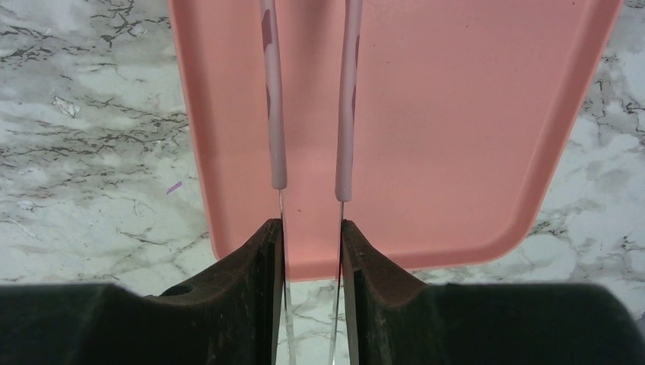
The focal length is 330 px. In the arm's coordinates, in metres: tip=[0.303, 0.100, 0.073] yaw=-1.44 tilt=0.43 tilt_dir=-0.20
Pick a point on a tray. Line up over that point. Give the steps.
Tray: at (456, 114)
Where the gripper would land: (302, 172)
Gap right in the image ≈ 0.094 m
Gap up in the image ≈ 0.031 m
Image right, in the arm's axes = (cos(yaw), sin(yaw)) = (cos(-1.44), sin(-1.44)) = (0.130, -0.991)
Image up, in the arm's axes = (-sin(yaw), cos(yaw)) = (0.991, 0.130)
Move = gap right × image right + gap up × image up = 0.094 × (0.130, -0.991) + 0.031 × (0.991, 0.130) = (0.043, -0.089) m
Target = tip + move = (0.303, 0.100) + (0.043, -0.089) = (0.346, 0.011) m
Length of the move = √(0.043² + (-0.089)²) = 0.099 m
Lined up already (within 0.02 m)? 0.099 ≥ 0.02, so no
